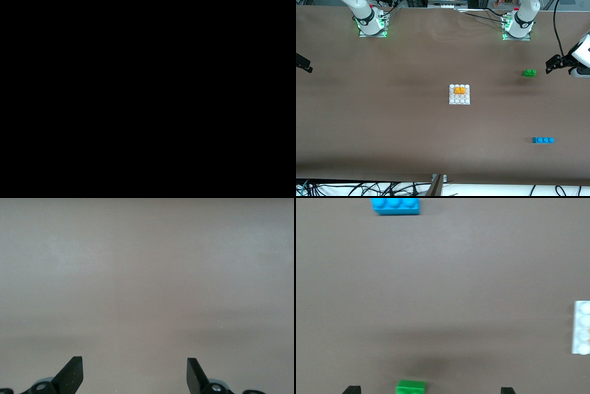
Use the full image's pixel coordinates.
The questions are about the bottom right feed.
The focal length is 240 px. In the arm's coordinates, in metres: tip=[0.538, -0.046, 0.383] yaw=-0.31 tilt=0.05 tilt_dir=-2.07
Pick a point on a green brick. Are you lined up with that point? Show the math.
Green brick: pixel (410, 390)
Going straight down, the gripper lands at: (443, 307)
Offset right in the image ≈ -0.079 m
Offset up in the image ≈ -0.182 m
Image right, in the arm's axes = (cos(yaw), sin(yaw)) = (cos(-0.31), sin(-0.31)) = (0.952, -0.305)
Image up, in the arm's axes = (-sin(yaw), cos(yaw)) = (0.305, 0.952)
Move = offset right * image right + offset up * image up = -0.079 * (0.952, -0.305) + (-0.182) * (0.305, 0.952) = (-0.131, -0.149) m
New position = tip + move = (0.538, -0.046) + (-0.131, -0.149) = (0.407, -0.195) m
Distance to move = sqrt((-0.131)^2 + (-0.149)^2) = 0.198 m
Lined up (within 0.02 m)? 0.198 >= 0.02, so no
